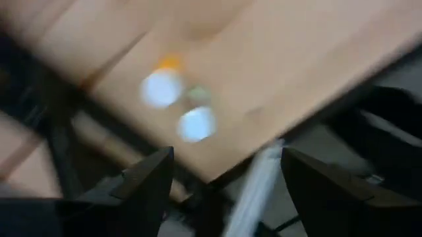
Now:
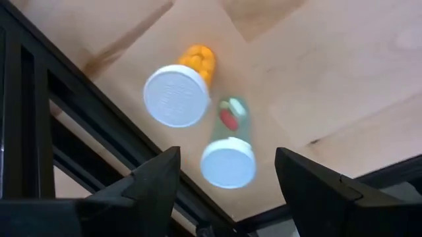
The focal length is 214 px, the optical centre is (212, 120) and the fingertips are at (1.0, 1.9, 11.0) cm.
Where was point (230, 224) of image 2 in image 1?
[204, 184]
